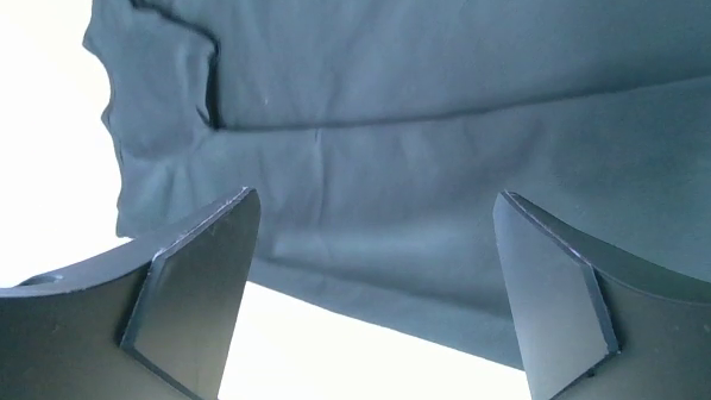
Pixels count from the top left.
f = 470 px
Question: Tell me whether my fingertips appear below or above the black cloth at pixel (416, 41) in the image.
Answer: Below

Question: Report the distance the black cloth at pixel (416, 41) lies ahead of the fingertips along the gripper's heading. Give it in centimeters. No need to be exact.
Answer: About 10 centimeters

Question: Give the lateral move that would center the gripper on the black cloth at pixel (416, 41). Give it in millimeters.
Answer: 19 millimeters to the right

